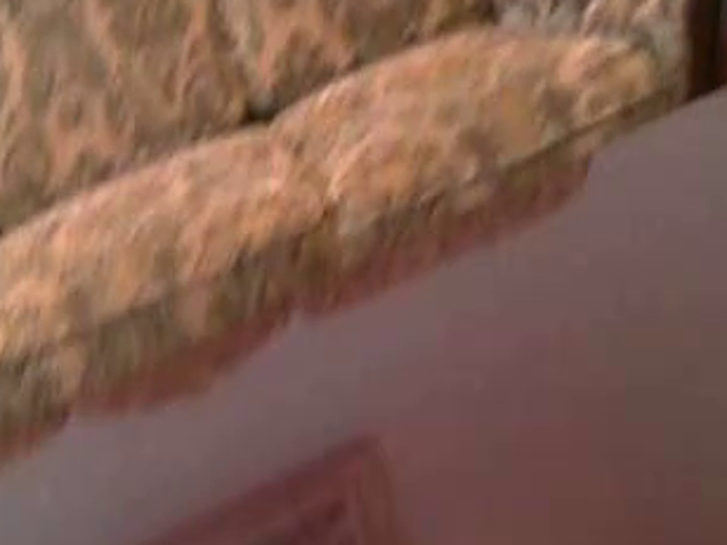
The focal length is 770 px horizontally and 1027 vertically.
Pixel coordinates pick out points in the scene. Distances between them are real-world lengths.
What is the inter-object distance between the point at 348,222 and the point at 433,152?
0.14 m

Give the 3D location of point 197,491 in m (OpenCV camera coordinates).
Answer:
(-0.104, 0.102, 0.463)

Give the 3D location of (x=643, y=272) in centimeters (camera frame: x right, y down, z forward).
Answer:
(18.4, 0.1, 52.0)

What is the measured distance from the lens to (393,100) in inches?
49.96

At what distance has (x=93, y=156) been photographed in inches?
57.74

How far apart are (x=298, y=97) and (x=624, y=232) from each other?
3.401 feet

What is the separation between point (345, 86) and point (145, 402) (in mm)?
966

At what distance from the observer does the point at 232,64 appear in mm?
1528

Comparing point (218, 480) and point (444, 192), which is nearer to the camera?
point (218, 480)

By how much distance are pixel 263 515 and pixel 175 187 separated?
34.34 inches

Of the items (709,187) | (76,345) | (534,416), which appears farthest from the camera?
(76,345)

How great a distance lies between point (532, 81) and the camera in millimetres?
1138

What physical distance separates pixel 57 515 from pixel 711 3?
100.3 centimetres

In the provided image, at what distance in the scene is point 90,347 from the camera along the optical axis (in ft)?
3.16

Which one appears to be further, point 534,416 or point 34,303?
point 34,303

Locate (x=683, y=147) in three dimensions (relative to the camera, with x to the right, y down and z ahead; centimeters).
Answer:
(26.6, -7.6, 66.8)

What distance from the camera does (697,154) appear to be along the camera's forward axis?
0.65 meters

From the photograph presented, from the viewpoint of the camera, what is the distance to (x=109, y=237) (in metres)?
1.10

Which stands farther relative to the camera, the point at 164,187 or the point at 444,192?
the point at 164,187

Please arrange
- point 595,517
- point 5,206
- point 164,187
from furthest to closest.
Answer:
point 5,206
point 164,187
point 595,517

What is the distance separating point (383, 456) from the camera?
1.433ft

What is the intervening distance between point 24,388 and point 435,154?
58.7 cm

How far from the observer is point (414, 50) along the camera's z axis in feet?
4.94
